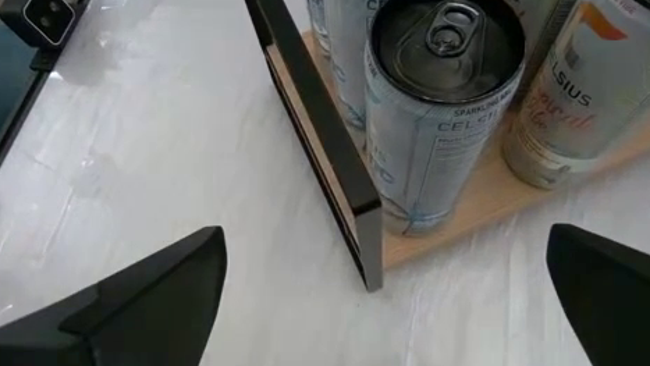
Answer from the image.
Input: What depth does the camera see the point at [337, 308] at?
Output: roughly 31.8 cm
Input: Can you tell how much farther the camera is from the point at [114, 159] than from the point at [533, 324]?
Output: roughly 9.0 cm
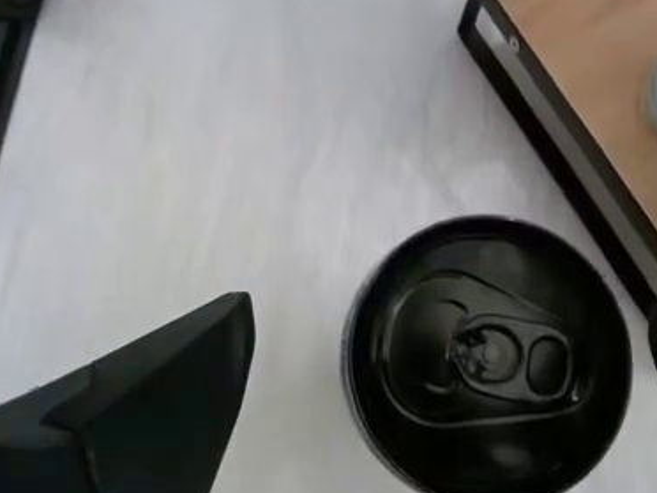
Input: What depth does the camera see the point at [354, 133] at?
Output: roughly 28.8 cm
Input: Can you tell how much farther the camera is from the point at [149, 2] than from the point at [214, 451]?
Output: roughly 21.9 cm
